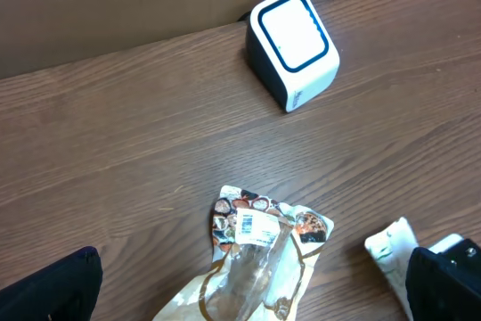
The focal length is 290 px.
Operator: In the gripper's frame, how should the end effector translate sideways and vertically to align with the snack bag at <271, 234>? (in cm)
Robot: Right: 2.4cm, then down: 14.1cm
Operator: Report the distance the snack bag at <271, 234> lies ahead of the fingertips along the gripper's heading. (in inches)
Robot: 7.1in
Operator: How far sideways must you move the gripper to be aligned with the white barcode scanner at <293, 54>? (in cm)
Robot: Right: 5.3cm
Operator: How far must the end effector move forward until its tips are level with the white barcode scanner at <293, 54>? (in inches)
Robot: 11.9in
